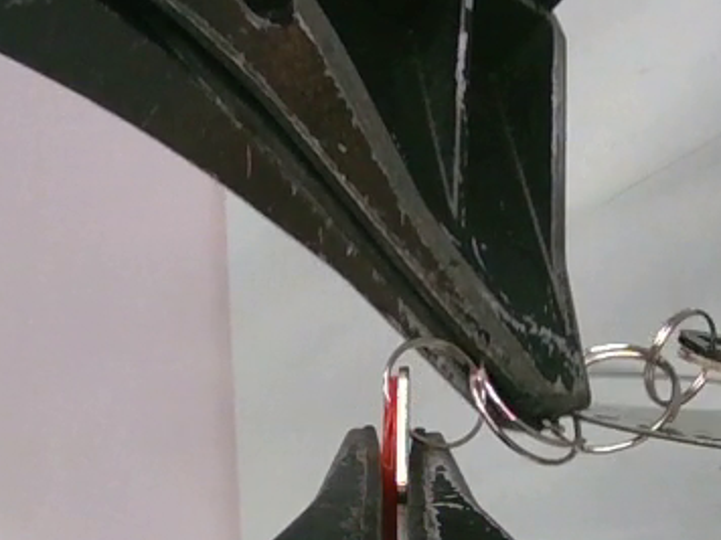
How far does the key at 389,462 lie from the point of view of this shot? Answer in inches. 4.9
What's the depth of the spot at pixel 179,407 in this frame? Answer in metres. 0.769
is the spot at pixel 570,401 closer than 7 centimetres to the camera No.
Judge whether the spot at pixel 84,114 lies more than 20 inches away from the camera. Yes.
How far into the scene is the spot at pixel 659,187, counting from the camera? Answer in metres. 0.449
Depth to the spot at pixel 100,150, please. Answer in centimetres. 80.9
